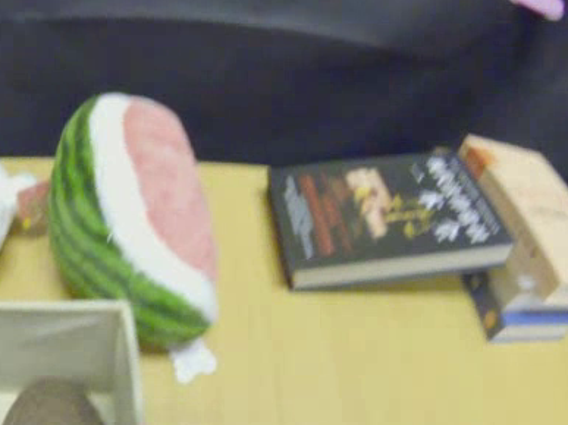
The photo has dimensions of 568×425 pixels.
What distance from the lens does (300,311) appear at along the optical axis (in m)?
0.483

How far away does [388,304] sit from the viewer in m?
0.526

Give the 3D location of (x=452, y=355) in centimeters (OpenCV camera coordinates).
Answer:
(20.5, 16.7, 49.2)

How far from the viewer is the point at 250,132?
29.47 inches

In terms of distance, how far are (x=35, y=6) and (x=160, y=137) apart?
1.020 ft

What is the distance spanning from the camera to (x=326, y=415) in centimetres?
39.2

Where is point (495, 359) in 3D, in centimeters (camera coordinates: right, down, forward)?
(27.3, 17.8, 50.4)

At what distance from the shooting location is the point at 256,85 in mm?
697

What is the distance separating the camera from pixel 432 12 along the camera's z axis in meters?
0.678

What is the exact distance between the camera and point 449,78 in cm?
77.6

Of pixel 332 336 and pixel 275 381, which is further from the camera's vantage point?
pixel 332 336

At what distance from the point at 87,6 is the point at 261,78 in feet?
0.901

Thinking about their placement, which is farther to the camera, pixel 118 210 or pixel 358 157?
pixel 358 157

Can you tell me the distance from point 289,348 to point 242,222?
0.635ft

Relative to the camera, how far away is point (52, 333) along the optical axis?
244 millimetres

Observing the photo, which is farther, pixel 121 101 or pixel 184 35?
pixel 184 35

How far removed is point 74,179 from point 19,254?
0.145 m

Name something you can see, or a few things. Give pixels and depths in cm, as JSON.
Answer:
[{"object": "watermelon-slice plush", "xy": [135, 219], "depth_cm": 34.8}]
